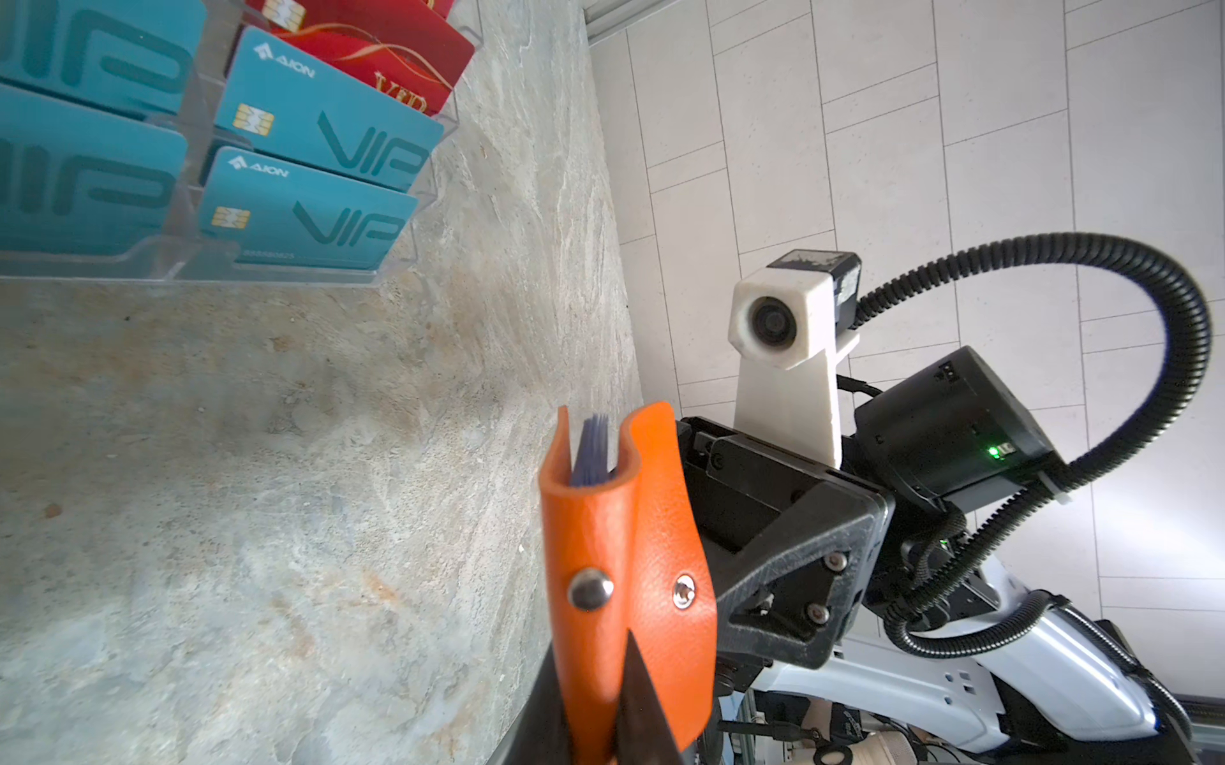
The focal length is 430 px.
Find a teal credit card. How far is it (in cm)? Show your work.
Position in the image: (308, 115)
Endpoints: (229, 74), (417, 173)
Span in the image = sqrt((417 - 229)^2 + (173 - 74)^2) = 212 px
Physical span: about 8.0 cm
Distance = focal length * physical span / span in the image = 430 * 8.0 / 212 = 16.2 cm
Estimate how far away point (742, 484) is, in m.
0.178
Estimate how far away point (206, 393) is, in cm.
16.6
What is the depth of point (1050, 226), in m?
0.534
